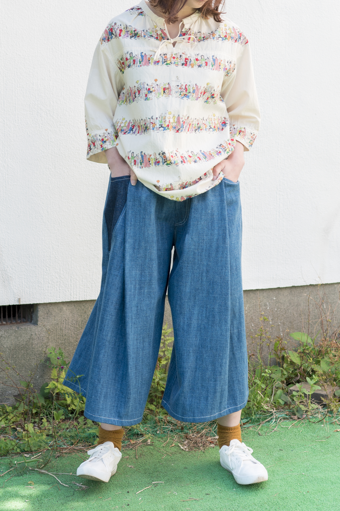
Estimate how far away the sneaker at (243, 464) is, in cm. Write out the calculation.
Opposite edges: (230, 440), (260, 482)
Real size across the line of sight ≈ 15.9 cm
Size in the image = √((260 − 230)² + (482 − 440)²) = 52 px
Focal length ≈ 500 px
Distance = focal length × real size / size in the image = 500 × 15.9 / 52 = 152.9 cm
